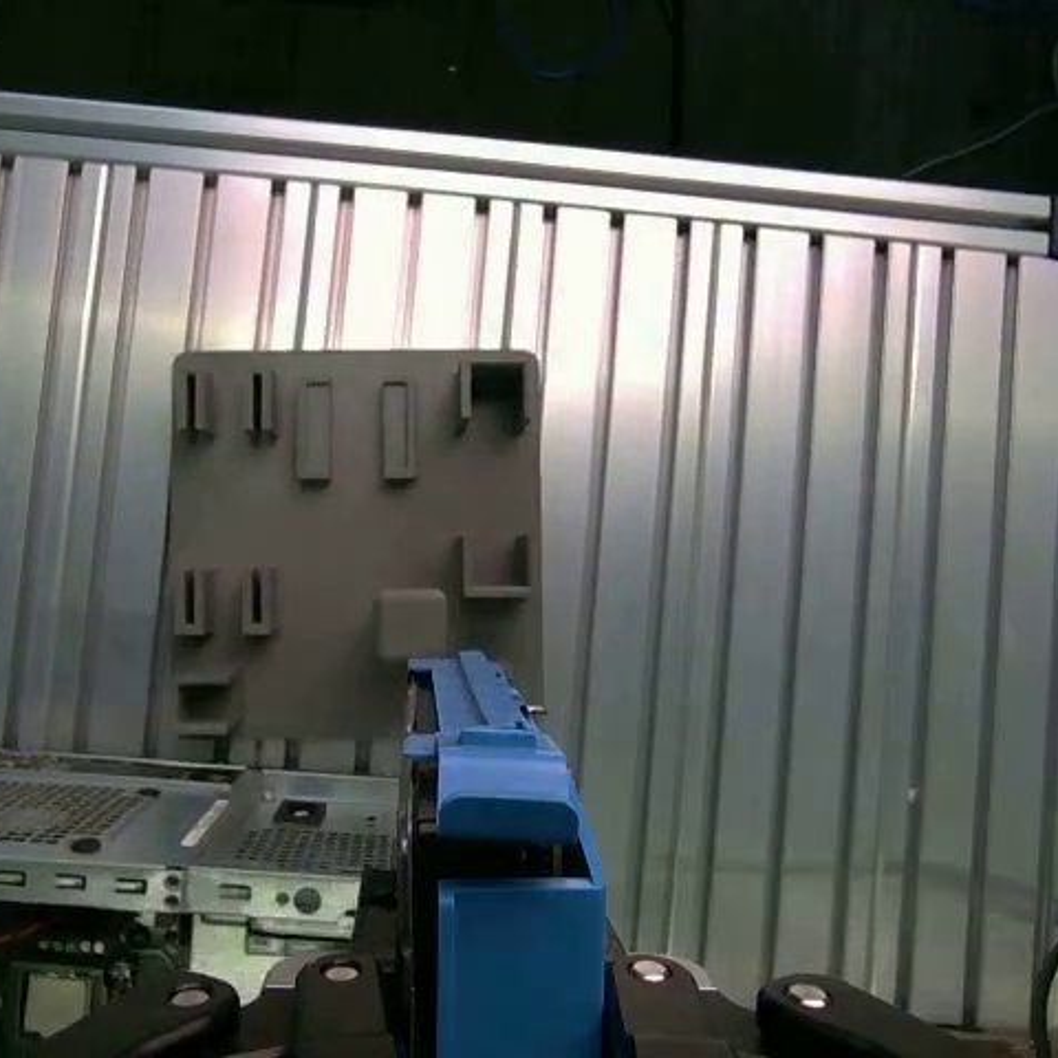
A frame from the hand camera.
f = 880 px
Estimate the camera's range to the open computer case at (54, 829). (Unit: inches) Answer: 13.7 in.
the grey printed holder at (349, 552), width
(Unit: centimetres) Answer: 20.9 cm.
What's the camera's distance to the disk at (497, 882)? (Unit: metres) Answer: 0.108 m.
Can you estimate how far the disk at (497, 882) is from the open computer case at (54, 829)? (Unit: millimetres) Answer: 298 mm.
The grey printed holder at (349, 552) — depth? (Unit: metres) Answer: 0.486 m.
